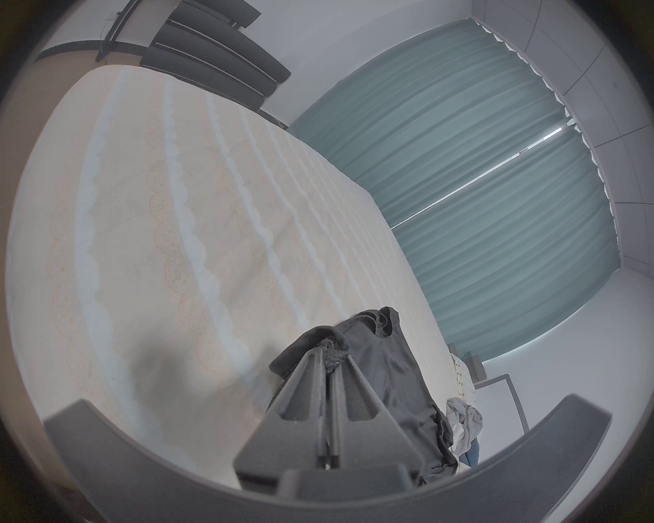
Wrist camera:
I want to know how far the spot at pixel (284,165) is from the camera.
Close to 0.306 m.

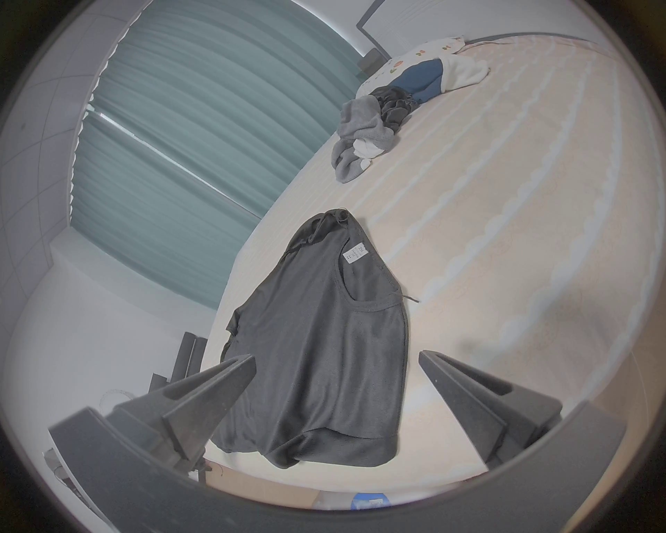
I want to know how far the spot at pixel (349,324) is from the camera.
Close to 0.203 m.

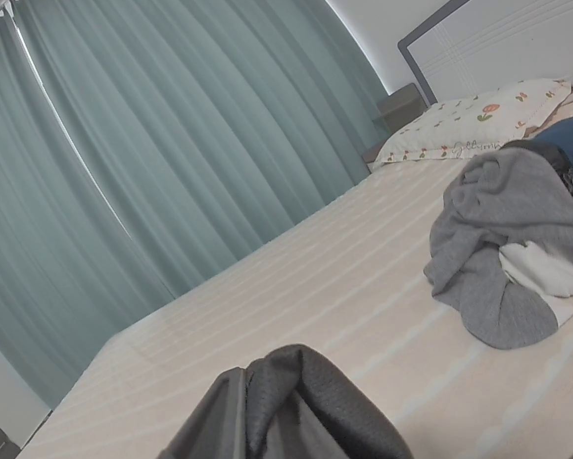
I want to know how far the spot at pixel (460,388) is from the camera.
Close to 0.192 m.

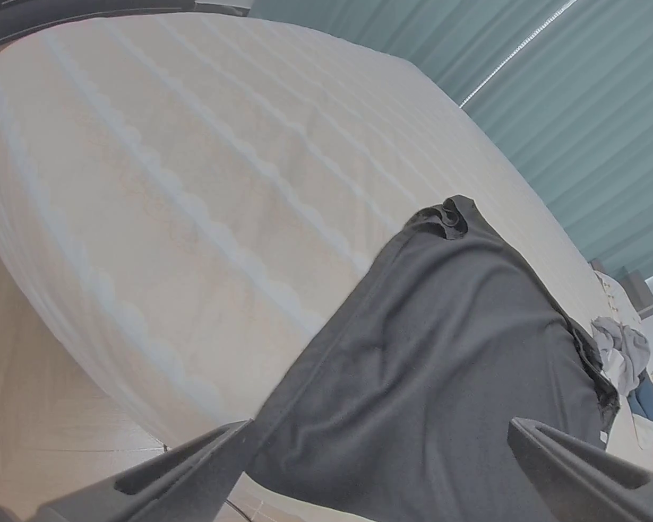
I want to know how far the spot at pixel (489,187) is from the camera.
Close to 0.566 m.

